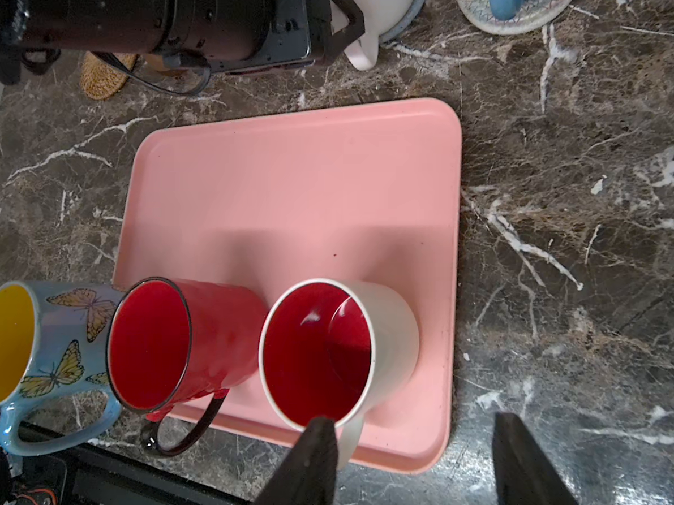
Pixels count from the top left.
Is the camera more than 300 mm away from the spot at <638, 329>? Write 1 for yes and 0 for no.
0
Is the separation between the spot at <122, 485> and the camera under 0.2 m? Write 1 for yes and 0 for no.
0
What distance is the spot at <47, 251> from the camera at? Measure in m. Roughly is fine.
0.57 m
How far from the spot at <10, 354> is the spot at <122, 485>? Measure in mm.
163 mm
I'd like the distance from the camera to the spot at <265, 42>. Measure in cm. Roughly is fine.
22 cm
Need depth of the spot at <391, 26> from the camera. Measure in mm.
319 mm
